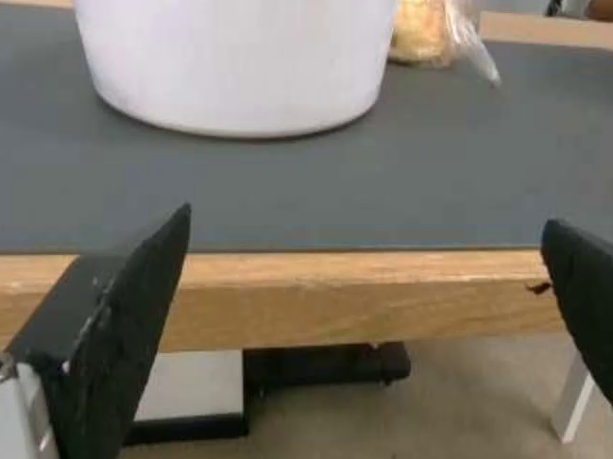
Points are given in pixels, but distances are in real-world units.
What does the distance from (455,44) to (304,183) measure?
0.246 meters

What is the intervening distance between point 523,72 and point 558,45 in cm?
18.0

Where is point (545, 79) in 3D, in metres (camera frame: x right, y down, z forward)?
(0.227, -0.107, 0.429)

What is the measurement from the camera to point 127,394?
95 millimetres

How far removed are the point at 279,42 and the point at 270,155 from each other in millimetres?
46

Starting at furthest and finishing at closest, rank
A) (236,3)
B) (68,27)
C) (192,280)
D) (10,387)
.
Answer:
1. (68,27)
2. (236,3)
3. (192,280)
4. (10,387)

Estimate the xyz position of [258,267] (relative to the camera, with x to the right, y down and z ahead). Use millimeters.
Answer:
(-20, 12, 191)

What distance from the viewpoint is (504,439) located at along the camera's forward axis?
45.01 inches

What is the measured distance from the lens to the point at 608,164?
287mm

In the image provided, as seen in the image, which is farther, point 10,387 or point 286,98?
point 286,98

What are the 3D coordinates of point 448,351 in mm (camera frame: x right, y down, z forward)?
(425, 275, 1364)

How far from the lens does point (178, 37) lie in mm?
241

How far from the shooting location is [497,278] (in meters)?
0.200

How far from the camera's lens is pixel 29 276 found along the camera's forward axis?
179 mm

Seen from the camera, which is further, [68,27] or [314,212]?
[68,27]

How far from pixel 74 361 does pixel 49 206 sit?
0.151 metres

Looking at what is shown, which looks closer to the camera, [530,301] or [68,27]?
[530,301]

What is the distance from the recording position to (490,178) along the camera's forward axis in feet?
0.851

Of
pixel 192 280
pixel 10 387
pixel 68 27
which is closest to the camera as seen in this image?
pixel 10 387

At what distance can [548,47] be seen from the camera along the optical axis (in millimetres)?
559

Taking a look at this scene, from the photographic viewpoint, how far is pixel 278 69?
25.3 centimetres

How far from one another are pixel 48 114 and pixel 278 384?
3.248ft

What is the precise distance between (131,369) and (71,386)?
0.067ft
